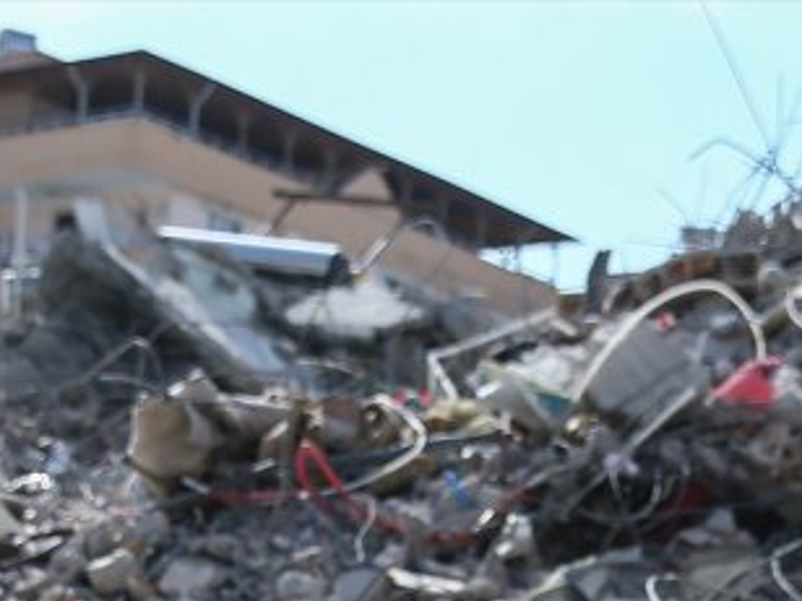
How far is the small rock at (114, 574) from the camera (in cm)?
1215.6
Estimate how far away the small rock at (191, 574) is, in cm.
1208.6
